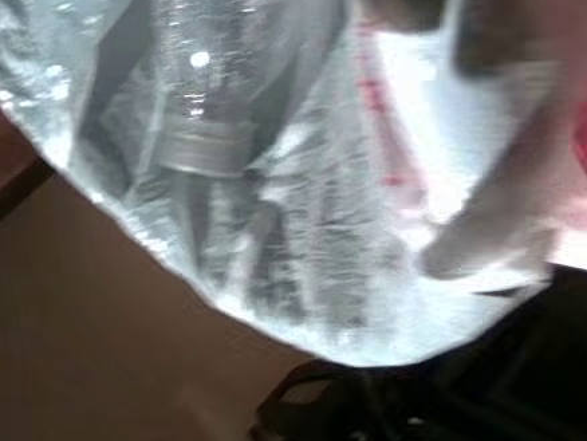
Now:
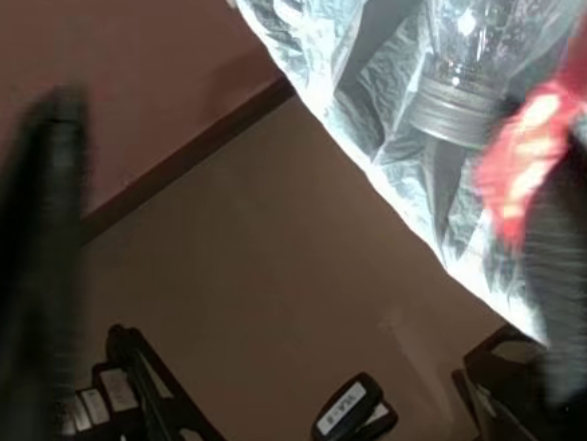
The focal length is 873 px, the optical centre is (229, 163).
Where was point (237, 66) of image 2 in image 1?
out of view
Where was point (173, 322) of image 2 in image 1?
out of view
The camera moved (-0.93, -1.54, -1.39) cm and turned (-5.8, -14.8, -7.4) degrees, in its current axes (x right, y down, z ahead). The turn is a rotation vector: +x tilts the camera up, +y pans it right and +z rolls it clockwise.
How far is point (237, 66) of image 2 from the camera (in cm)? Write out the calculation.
In image 1: out of view, so can't triangulate
Estimated depth ≈ 83.3 cm
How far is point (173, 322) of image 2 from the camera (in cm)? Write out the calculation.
In image 1: out of view, so can't triangulate
Estimated depth ≈ 93.7 cm
